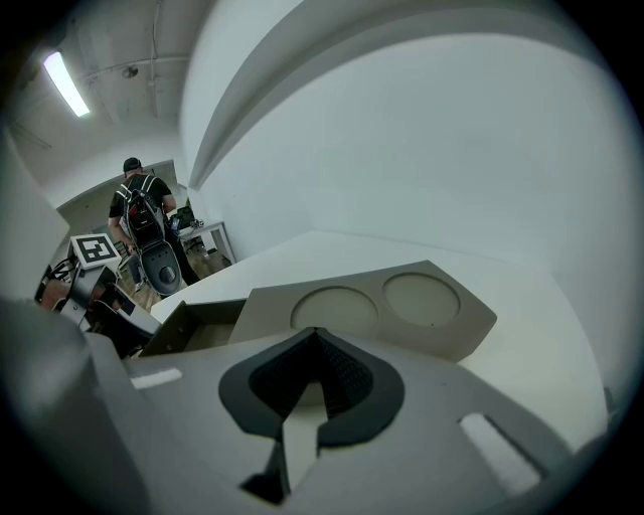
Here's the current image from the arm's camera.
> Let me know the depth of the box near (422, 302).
13.0 centimeters
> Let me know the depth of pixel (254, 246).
116.0 centimeters
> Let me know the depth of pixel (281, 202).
70.1 centimeters
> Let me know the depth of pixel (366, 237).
45.9 centimeters
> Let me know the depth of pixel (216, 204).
155.0 centimeters
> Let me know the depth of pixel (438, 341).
10.1 centimeters
